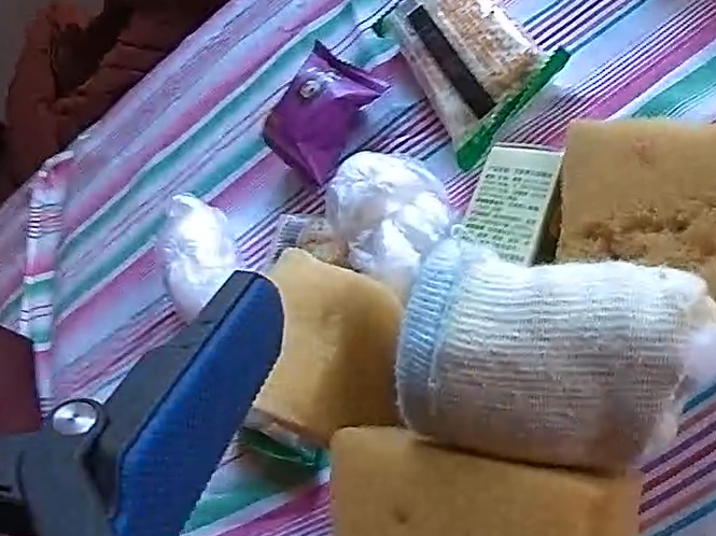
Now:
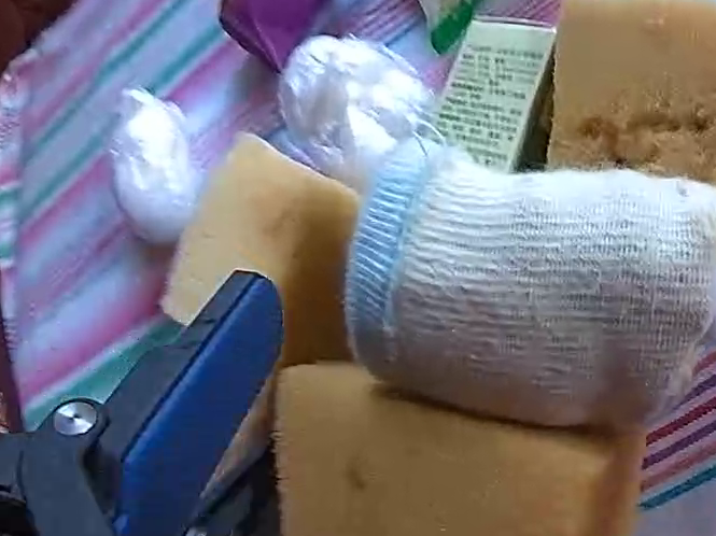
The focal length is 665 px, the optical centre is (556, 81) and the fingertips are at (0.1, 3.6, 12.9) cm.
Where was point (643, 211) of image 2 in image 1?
[632, 290]
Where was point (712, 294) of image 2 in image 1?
[686, 351]
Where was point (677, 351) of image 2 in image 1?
[660, 397]
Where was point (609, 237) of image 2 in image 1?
[606, 309]
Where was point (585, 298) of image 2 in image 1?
[587, 357]
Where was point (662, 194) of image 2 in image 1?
[647, 277]
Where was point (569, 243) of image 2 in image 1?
[576, 315]
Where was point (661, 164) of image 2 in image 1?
[648, 258]
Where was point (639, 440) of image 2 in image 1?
[634, 480]
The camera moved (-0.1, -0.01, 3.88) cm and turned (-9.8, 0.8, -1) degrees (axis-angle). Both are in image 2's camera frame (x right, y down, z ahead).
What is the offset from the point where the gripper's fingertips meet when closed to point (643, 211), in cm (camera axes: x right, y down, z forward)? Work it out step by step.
Match in image 1: (632, 290)
Lens distortion: too large to triangulate
Depth by eye ≈ 11.7 cm
Right of the camera = (x − centre x) × depth / focal length = (643 − 556) × 11.7 / 665 = 1.5 cm
Down from the camera = (y − centre y) × depth / focal length = (211 − 81) × 11.7 / 665 = 2.3 cm
Offset = (right, down, depth) − fingertips = (1.5, 2.3, 11.7) − (0.1, 3.6, 12.9) = (1.4, -1.3, -1.2) cm
If I closed now, would that point be between the fingertips? maybe
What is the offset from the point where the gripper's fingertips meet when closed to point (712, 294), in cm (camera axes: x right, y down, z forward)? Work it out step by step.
Match in image 1: (686, 351)
Lens distortion: too large to triangulate
Depth by eye ≈ 11.2 cm
Right of the camera ≈ 2.8 cm
Down from the camera ≈ 3.8 cm
Offset = (right, down, depth) − fingertips = (2.8, 3.8, 11.2) − (0.1, 3.6, 12.9) = (2.7, 0.2, -1.7) cm
If I closed now, would that point be between the fingertips? maybe
